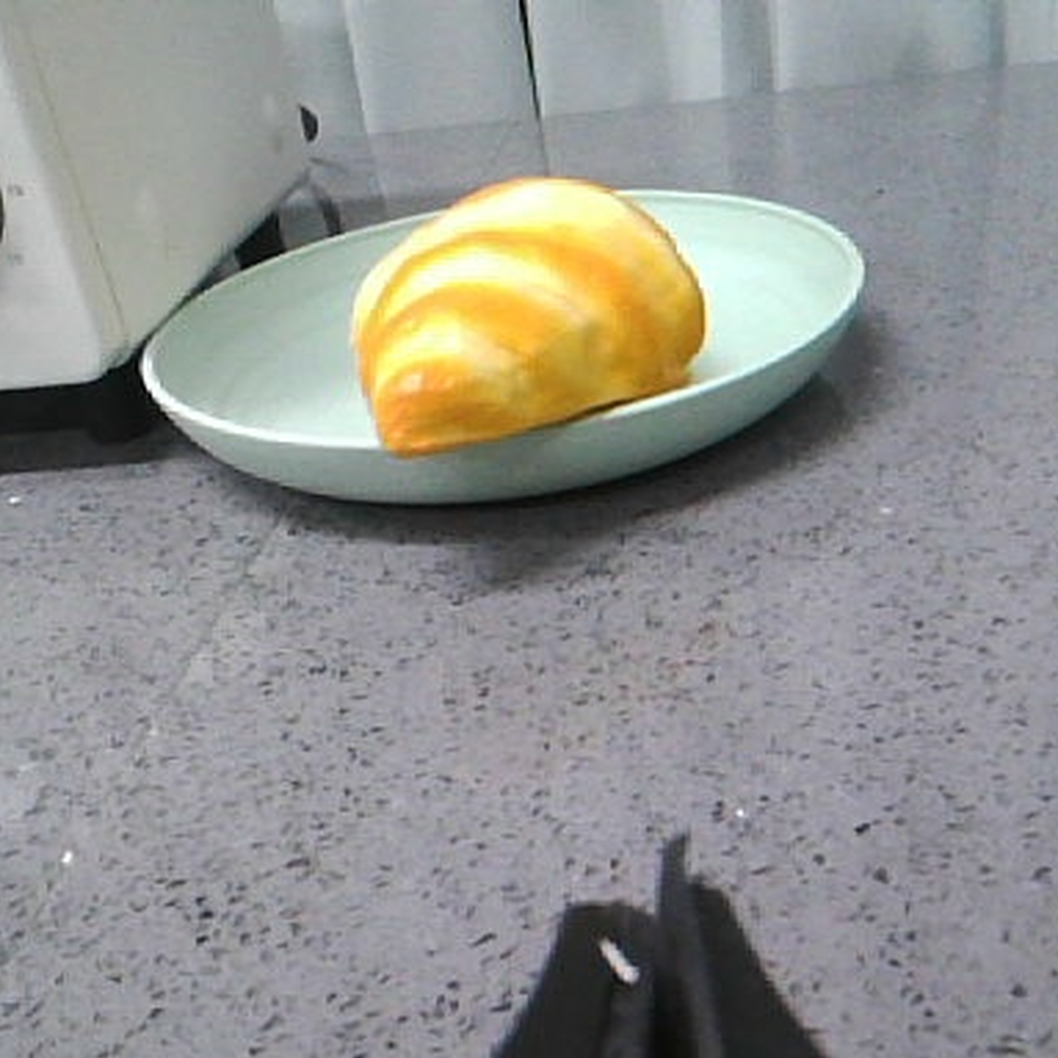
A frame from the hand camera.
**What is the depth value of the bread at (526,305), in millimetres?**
~282 mm.

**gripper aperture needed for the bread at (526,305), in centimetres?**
~7.8 cm.

